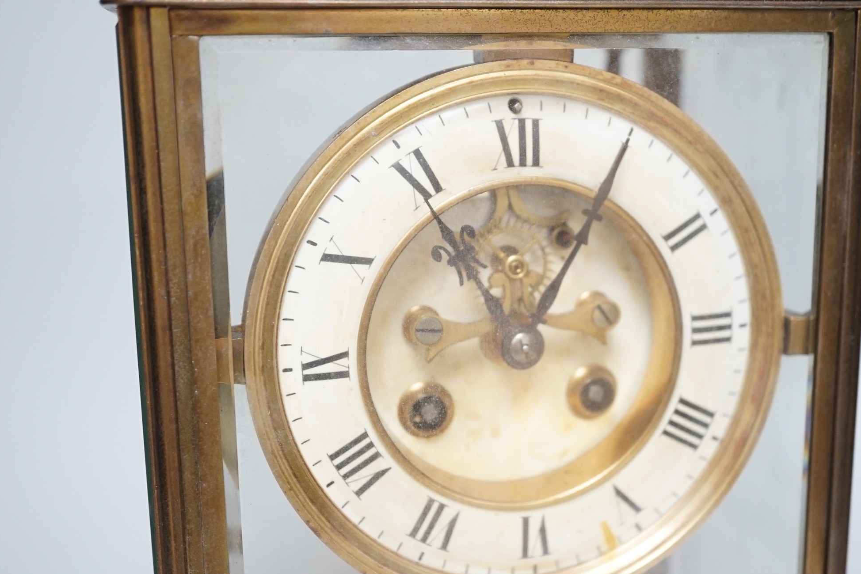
**Question:** Range to the gilt brass bezel @ (325, 184)? Roughly is fine. Spell it out.
**Answer:** Thirty-two centimetres.

**Question:** what is distance between the surface at (406, 320) and the gilt brass bezel @ (325, 184)
Roughly is fine. Spell it out.
**Answer:** Four centimetres.

**Question:** What's the camera's distance to the surface at (575, 410)? Roughly is fine. Spell it out.
**Answer:** Thirty-six centimetres.

**Question:** Are the camera and the clock dial @ (513, 336) more than 50 centimetres apart? Return a boolean.
**Answer:** False

**Question:** Determine the distance from the surface at (509, 434) to the clock dial @ (513, 336). Roughly is fine. Spell it out.
**Answer:** Two centimetres.

